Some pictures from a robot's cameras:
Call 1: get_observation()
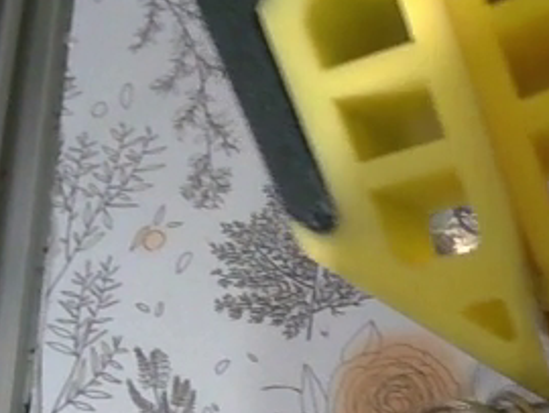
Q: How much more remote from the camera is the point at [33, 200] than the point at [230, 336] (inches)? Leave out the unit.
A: 1.8
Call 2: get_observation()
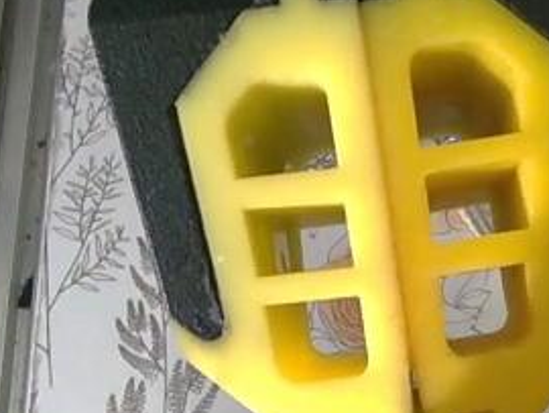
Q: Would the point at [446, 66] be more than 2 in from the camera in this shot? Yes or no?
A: Yes.
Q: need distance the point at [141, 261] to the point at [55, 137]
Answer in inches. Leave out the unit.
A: 2.4
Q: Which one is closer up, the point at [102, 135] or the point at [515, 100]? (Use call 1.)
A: point at [515, 100]
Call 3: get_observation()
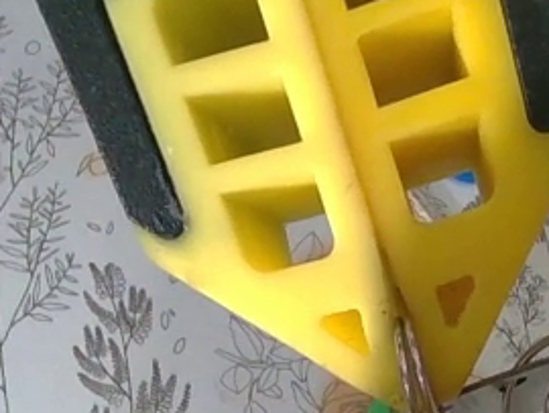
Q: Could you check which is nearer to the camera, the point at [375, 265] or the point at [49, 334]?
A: point at [375, 265]
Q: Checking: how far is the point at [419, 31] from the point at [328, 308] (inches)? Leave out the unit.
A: 1.3
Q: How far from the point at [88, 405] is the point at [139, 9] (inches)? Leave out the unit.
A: 7.5
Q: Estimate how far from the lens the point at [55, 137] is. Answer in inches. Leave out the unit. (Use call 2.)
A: 12.1
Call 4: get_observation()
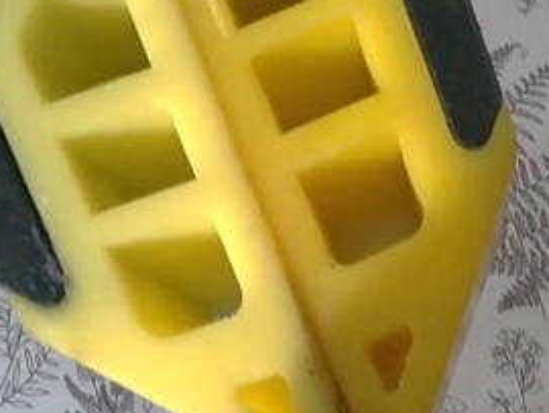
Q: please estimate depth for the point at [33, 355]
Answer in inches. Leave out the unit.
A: 10.6
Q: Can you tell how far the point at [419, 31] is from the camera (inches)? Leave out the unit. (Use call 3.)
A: 3.4
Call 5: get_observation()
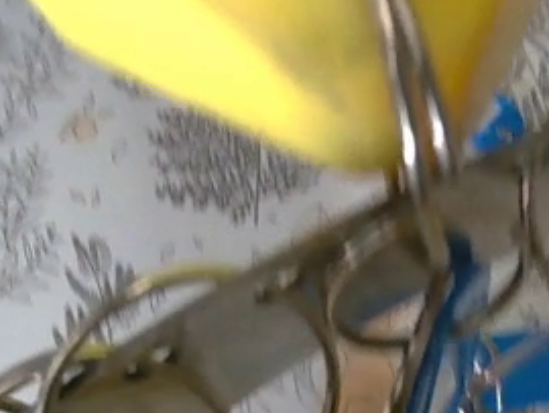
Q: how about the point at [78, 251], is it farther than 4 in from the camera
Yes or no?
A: Yes.
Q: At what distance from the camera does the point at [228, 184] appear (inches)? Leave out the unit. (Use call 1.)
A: 11.2
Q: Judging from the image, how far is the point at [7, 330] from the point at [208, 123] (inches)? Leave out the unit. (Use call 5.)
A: 3.5
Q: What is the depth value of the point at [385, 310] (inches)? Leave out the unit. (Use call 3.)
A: 3.5
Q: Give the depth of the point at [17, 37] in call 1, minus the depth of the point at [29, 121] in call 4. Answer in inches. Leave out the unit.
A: 10.6
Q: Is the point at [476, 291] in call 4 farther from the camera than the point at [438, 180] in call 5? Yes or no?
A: Yes.
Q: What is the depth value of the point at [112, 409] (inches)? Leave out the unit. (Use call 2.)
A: 10.3
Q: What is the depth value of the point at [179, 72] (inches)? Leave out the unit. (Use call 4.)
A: 3.0
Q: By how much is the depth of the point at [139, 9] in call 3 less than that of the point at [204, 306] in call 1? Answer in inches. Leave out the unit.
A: 6.9
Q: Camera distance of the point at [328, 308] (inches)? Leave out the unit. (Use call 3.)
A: 3.6
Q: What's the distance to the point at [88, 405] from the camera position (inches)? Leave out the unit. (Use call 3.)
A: 10.0
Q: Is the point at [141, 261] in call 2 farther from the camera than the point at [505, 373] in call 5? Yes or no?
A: Yes.
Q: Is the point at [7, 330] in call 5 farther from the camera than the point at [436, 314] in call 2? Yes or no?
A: Yes.
